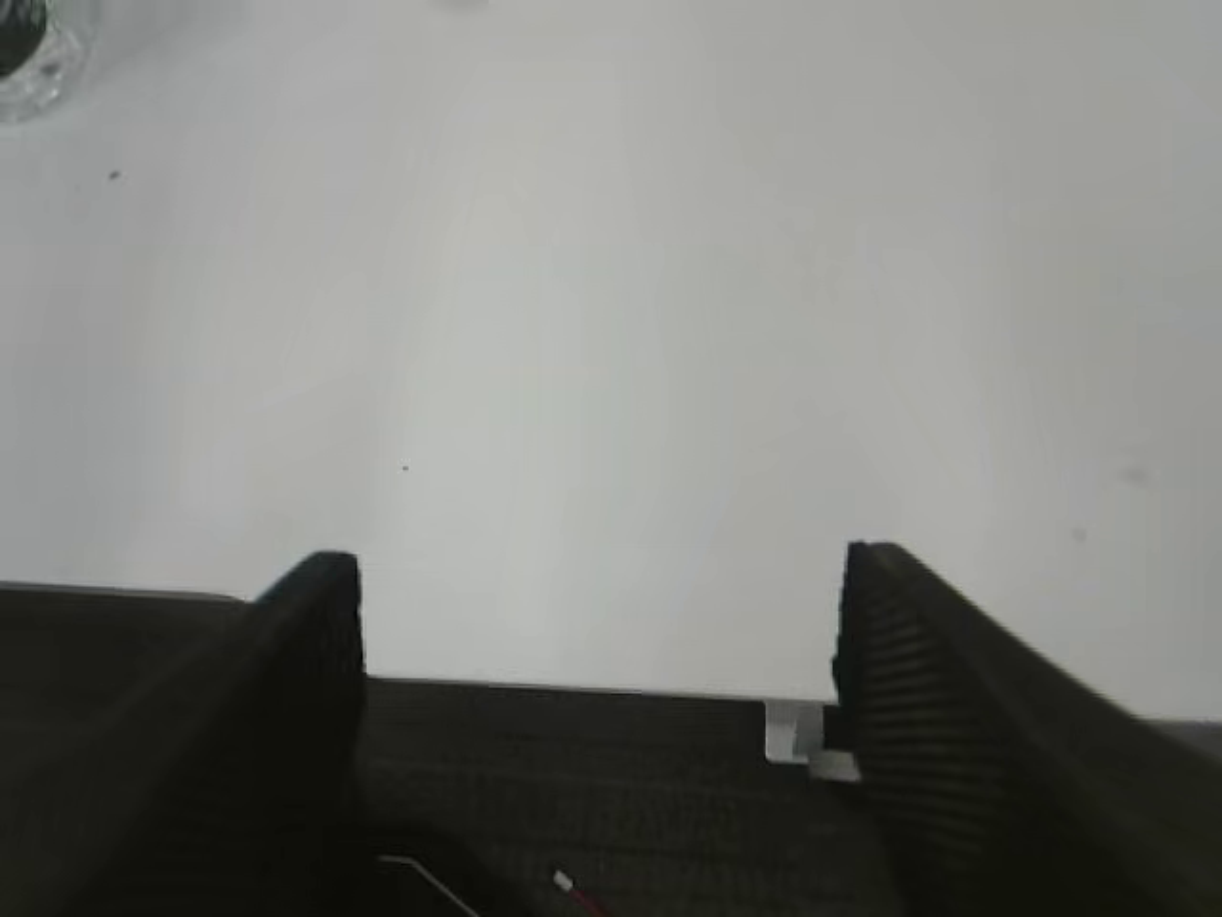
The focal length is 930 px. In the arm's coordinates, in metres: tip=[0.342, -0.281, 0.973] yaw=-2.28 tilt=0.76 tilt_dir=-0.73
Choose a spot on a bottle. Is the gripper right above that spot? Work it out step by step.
Bottle: pixel (44, 33)
Where the gripper would land: (584, 699)
Offset right in the image ≈ -0.216 m
Offset up in the image ≈ 0.260 m
Image right, in the arm's axes = (cos(yaw), sin(yaw)) = (cos(-2.28), sin(-2.28)) = (-0.651, -0.759)
Image up, in the arm's axes = (-sin(yaw), cos(yaw)) = (0.759, -0.651)
Move = offset right × image right + offset up × image up = -0.216 × (-0.651, -0.759) + 0.260 × (0.759, -0.651) = (0.338, -0.005) m
New position = tip + move = (0.342, -0.281) + (0.338, -0.005) = (0.680, -0.286) m
Distance to move = √(0.338² + (-0.005)²) = 0.338 m
Lined up (within 0.02 m)? 0.338 ≥ 0.02, so no
